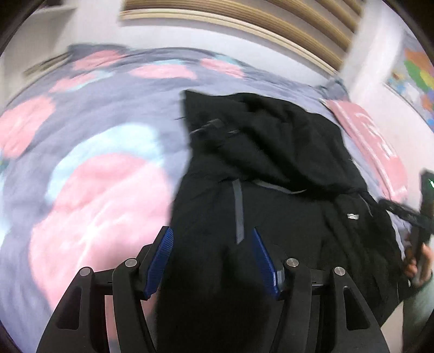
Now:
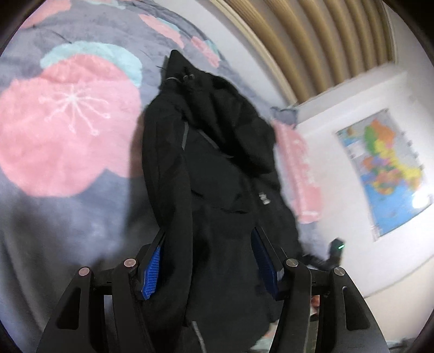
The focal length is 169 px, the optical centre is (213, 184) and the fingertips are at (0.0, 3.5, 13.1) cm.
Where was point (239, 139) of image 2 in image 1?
[306, 174]
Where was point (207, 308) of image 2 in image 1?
out of view
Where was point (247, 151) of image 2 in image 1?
[320, 183]
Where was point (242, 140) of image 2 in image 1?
[309, 174]
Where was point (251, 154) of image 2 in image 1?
[325, 184]
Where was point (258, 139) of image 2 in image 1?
[326, 157]
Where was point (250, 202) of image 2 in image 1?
[336, 239]
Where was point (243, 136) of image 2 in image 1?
[308, 166]
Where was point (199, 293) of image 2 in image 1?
out of view
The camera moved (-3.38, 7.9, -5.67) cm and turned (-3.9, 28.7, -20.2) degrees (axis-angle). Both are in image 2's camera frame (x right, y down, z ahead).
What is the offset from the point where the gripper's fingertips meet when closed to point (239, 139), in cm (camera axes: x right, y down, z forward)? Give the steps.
Same point in image 1: (306, 174)
Lens distortion: too large to triangulate
Depth ≈ 30.8 cm
Right of the camera ≈ 4.9 cm
Down from the camera ≈ -8.6 cm
From the fingertips = (right, down, depth) - fingertips = (4.9, -8.6, 30.8) - (0.0, 3.5, 13.1) = (4.9, -12.1, 17.7) cm
Between the fingers? no
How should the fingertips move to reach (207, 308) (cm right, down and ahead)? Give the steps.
Same point in image 1: out of view, so can't triangulate
Depth ≈ 13.9 cm
Right of the camera ≈ -0.6 cm
Down from the camera ≈ 12.6 cm
From the fingertips = (right, down, depth) - fingertips = (-0.6, 12.6, 13.9) - (0.0, 3.5, 13.1) = (-0.6, 9.1, 0.8) cm
Between the fingers? no
